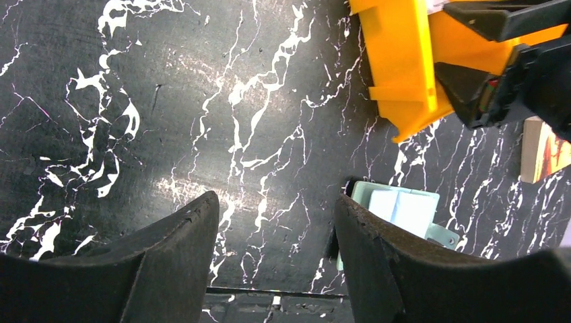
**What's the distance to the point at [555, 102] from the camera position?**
21.6 cm

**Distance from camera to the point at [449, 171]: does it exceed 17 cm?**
yep

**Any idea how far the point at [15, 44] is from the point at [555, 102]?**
38.4 cm

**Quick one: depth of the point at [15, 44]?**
19.0 cm

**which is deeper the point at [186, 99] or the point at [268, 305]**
the point at [268, 305]

